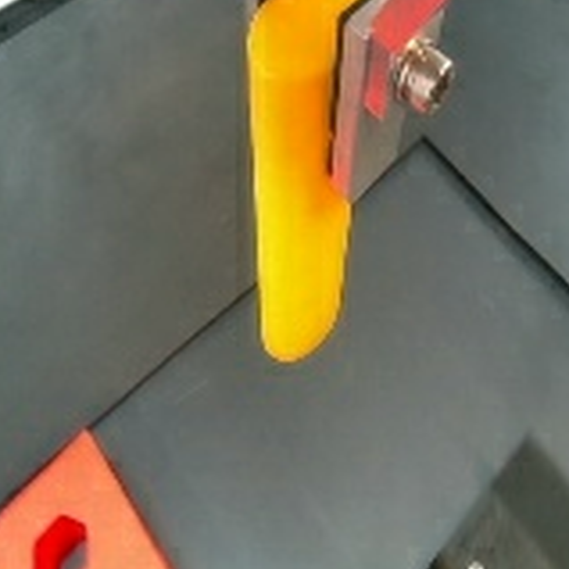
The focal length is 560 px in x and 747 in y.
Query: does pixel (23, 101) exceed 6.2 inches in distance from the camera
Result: Yes
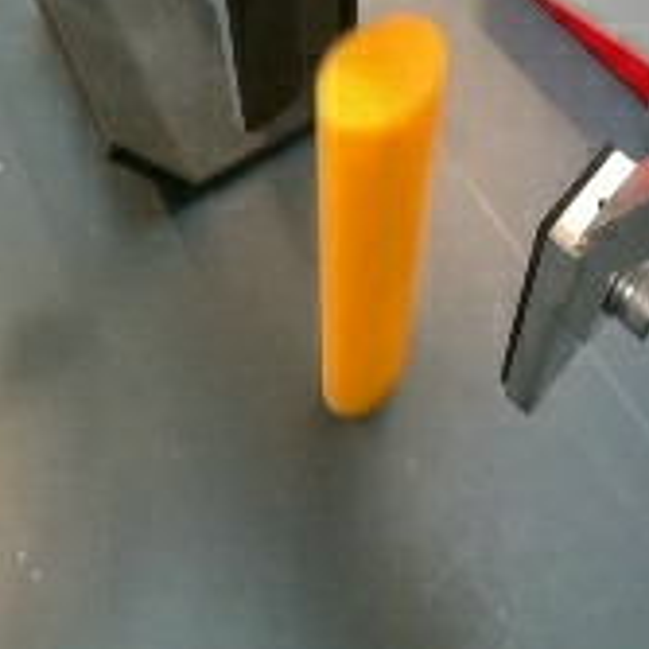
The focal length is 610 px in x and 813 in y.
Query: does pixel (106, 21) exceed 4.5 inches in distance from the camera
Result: Yes
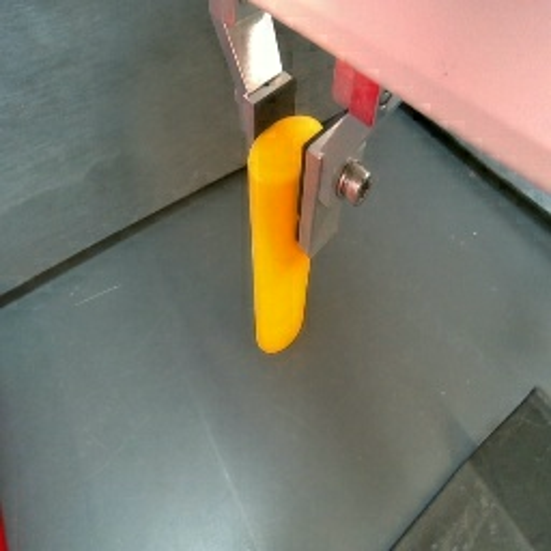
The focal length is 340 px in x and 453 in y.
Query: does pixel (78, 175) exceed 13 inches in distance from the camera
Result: No
